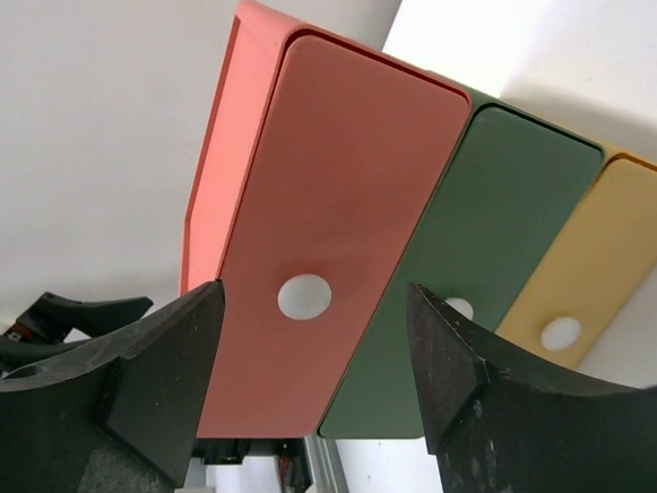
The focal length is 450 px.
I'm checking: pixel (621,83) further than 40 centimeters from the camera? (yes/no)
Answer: no
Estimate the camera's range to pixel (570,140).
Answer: Around 17.4 centimeters.
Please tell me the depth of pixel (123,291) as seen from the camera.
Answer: Somewhere near 80.2 centimeters.
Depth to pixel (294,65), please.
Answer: About 13.5 centimeters.
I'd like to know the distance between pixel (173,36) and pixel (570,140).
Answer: I'd say 59.8 centimeters.
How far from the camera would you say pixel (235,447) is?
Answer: About 58.2 centimeters.
